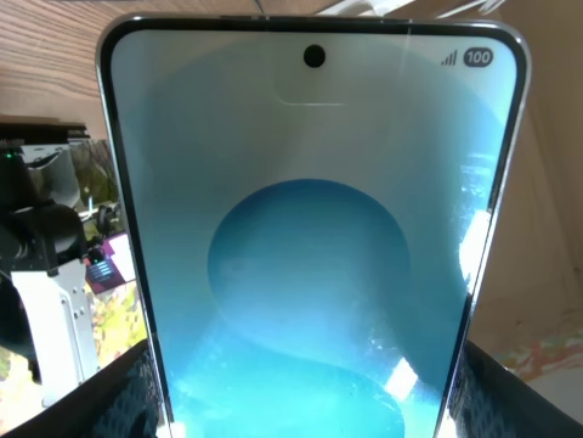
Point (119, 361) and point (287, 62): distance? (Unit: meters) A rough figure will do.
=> 0.06 m
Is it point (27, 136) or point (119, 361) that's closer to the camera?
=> point (119, 361)
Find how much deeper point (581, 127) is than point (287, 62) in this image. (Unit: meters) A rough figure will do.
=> 0.60 m
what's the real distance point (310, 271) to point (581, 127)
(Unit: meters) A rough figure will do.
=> 0.79 m
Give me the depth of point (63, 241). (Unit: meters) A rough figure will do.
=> 0.46 m
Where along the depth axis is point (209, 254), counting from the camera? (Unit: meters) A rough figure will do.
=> 0.07 m
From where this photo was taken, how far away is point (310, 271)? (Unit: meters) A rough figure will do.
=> 0.08 m
